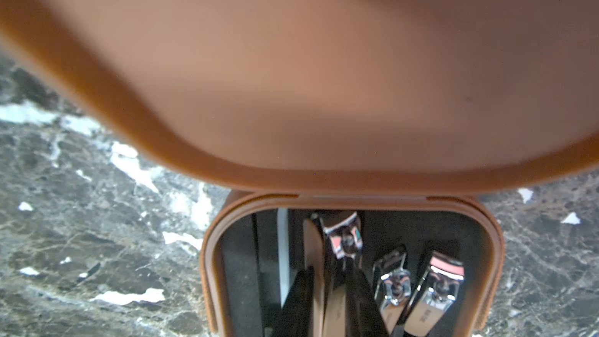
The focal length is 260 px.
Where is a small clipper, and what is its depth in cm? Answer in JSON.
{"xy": [435, 296], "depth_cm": 9.6}
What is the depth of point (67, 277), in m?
0.116
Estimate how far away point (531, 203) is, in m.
0.111
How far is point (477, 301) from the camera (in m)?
0.100
